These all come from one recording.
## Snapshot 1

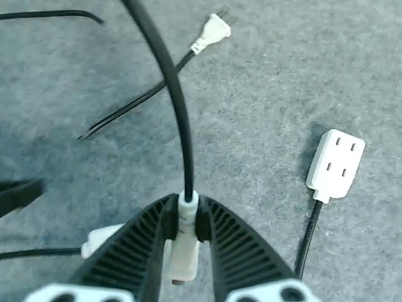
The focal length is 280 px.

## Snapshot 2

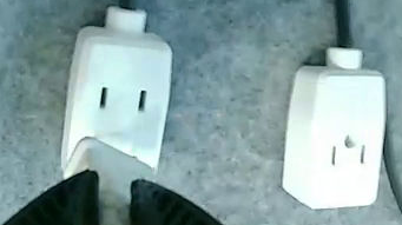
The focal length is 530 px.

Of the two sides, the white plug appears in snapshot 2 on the right.
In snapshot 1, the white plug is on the right.
